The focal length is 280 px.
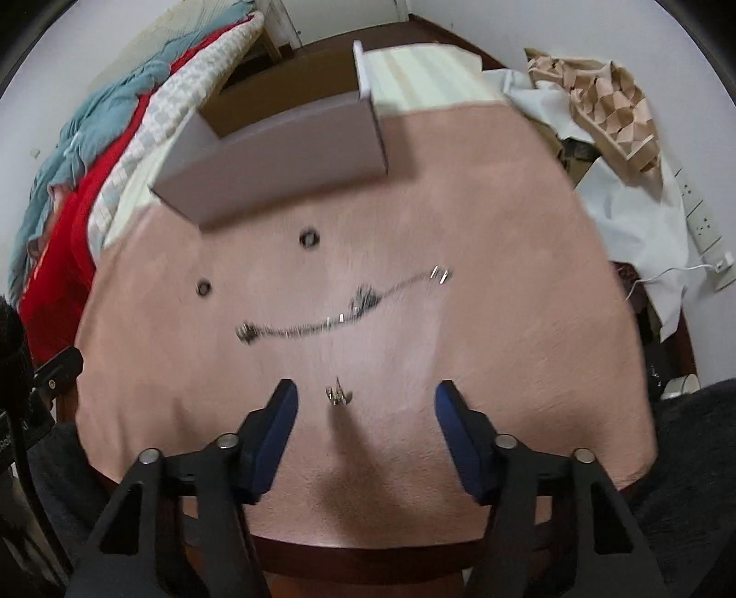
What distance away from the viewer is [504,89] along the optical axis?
523 mm

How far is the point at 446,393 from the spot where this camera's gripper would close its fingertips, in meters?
0.040

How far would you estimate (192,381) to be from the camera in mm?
177

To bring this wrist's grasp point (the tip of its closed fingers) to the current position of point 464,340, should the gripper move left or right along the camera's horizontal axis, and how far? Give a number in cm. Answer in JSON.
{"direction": "right", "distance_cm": 5.2}

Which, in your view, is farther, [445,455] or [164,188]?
[164,188]

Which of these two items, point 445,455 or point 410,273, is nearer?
point 445,455

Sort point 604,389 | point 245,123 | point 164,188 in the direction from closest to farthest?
point 604,389
point 164,188
point 245,123

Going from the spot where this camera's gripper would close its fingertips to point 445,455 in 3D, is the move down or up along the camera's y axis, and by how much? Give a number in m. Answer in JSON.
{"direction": "down", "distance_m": 0.037}

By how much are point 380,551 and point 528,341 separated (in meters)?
0.144

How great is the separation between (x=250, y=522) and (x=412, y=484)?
109 millimetres

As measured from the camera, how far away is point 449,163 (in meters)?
0.184

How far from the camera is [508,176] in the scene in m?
0.170

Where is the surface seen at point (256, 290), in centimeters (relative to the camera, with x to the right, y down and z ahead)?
(-7.5, -1.6, 18.6)

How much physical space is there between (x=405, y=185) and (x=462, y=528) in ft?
0.720

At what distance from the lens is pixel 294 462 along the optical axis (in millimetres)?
144

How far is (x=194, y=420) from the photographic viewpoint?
0.167 metres

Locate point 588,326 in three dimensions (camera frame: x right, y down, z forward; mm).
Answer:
(131, 8, 129)

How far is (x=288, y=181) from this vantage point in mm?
190

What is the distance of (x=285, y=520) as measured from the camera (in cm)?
13.3

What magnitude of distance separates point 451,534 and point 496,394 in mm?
82

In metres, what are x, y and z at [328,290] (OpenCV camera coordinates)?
(-0.023, -0.014, 0.173)

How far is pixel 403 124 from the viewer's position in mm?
208

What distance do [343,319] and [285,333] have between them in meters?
0.038

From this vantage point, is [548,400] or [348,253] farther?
[348,253]

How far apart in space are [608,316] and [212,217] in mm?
311

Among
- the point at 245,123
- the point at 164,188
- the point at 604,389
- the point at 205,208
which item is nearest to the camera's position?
the point at 604,389

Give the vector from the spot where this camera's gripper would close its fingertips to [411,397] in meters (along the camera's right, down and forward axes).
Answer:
(0.023, 0.008, 0.014)
